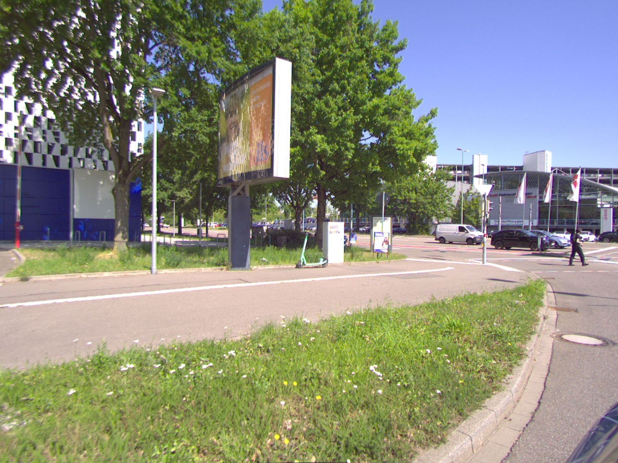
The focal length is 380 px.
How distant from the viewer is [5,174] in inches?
913

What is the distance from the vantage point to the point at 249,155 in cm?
1059

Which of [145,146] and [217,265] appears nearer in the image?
[217,265]

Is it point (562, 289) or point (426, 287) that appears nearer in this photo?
point (426, 287)

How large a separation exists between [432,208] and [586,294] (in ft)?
171

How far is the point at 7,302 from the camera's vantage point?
21.2ft

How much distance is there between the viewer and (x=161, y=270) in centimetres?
1020

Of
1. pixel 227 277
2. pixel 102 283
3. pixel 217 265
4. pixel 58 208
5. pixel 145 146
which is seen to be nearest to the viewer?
pixel 102 283

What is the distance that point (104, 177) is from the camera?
20469 millimetres

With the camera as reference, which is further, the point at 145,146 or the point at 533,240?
the point at 533,240

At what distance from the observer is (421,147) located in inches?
785

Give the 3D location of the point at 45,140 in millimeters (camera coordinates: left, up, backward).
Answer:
(16825, 5614, -24310)

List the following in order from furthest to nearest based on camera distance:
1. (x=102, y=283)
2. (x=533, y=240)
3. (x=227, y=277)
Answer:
1. (x=533, y=240)
2. (x=227, y=277)
3. (x=102, y=283)

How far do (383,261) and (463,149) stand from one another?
3358 centimetres

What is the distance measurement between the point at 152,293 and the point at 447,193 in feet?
192

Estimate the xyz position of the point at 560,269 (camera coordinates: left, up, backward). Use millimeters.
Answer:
(-10646, -1544, -16320)

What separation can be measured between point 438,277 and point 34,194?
82.5 feet

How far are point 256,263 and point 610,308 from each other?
9.01 m

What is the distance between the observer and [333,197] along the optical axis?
2453cm

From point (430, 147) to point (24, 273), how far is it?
19.0 metres

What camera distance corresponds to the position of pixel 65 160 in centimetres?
2986

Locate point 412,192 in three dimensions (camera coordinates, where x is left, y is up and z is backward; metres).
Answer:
(-16.00, 5.78, -59.43)

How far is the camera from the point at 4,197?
23.2 m
